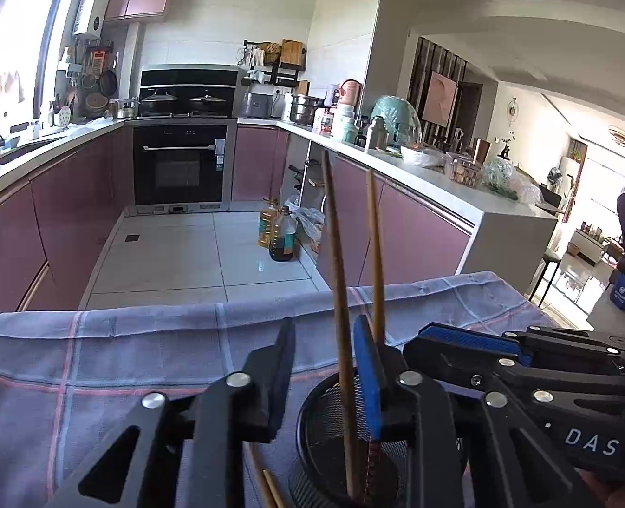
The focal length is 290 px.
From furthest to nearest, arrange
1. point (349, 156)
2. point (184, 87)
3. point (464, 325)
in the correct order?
point (184, 87) → point (349, 156) → point (464, 325)

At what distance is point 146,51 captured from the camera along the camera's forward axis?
1.77 m

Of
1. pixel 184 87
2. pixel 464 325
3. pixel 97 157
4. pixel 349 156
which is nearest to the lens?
pixel 464 325

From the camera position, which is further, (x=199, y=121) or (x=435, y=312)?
(x=199, y=121)

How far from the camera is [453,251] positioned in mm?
673

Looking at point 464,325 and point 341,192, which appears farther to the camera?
point 341,192

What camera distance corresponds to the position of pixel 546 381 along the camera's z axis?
7.9cm

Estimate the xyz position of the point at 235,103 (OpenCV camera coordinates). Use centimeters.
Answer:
(-69.5, -132.1, 221.9)

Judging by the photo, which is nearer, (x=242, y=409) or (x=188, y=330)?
(x=242, y=409)

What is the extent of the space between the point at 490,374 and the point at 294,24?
3.06m

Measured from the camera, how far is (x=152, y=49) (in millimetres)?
1784

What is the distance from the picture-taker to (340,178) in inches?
49.98

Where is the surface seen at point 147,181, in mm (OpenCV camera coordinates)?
(-1308, -567, 1945)

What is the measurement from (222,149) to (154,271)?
1.09 m

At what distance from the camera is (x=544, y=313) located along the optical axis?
385 millimetres

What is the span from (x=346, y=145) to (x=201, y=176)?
4.584 ft

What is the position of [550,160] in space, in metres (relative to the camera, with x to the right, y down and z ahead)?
(4.942, -1.966, 4.178)

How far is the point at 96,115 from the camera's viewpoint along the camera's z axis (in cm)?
168.6

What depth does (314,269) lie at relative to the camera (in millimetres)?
1651

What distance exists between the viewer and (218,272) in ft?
5.29

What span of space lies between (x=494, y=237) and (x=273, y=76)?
249.7cm

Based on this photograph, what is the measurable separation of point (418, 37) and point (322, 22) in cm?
142.1

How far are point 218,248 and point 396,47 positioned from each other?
177.6cm
